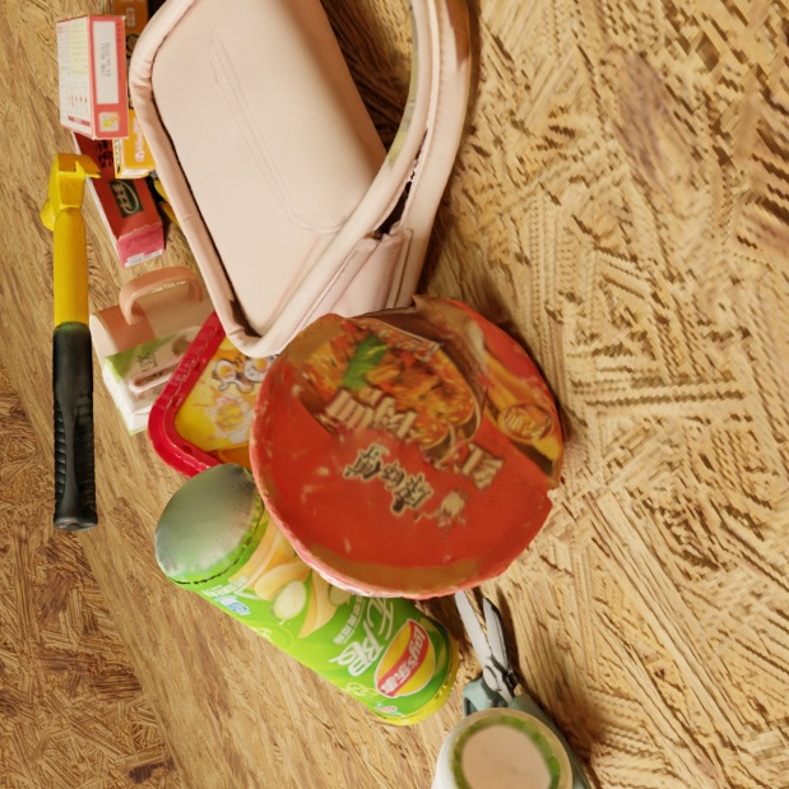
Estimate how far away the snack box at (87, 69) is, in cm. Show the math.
Opposite edges: (91, 15), (96, 140)
True size across the line of sight ≈ 8.6 cm
Size in the image = sqrt((96 - 91)^2 + (140 - 15)^2) = 125 px
Focal length ≈ 1170 px
Distance from the camera = focal length * true size / size in the image = 1170 * 8.6 / 125 = 80.5 cm
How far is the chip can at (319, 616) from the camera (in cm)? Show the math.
Opposite edges: (173, 493), (440, 707)
True size across the line of sight ≈ 19.7 cm
Size in the image = sqrt((440 - 173)^2 + (707 - 493)^2) = 342 px
Distance from the camera = focal length * true size / size in the image = 1170 * 19.7 / 342 = 67.4 cm
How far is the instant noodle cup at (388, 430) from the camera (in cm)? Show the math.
Opposite edges: (250, 448), (563, 448)
True size across the line of sight ≈ 15.0 cm
Size in the image = 563 - 250 = 313 px
Distance from the camera = focal length * true size / size in the image = 1170 * 15.0 / 313 = 56.1 cm
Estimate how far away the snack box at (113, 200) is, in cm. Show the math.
Opposite edges: (75, 133), (132, 267)
True size across the line of sight ≈ 12.3 cm
Size in the image = sqrt((132 - 75)^2 + (267 - 133)^2) = 146 px
Distance from the camera = focal length * true size / size in the image = 1170 * 12.3 / 146 = 98.6 cm
